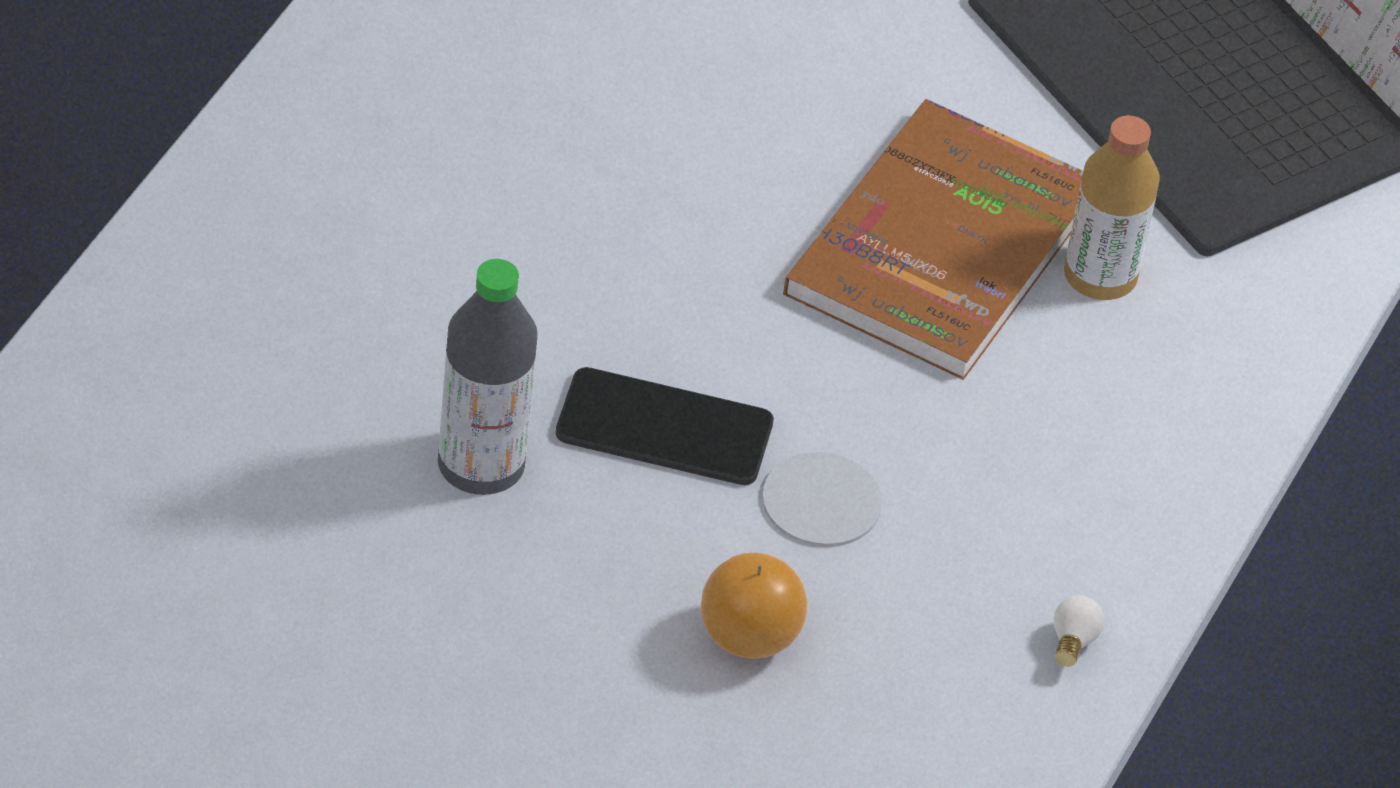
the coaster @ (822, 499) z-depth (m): 4.0
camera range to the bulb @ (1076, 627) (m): 3.9
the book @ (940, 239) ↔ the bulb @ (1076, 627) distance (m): 0.4
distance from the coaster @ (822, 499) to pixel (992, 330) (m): 0.2
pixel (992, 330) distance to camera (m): 4.1
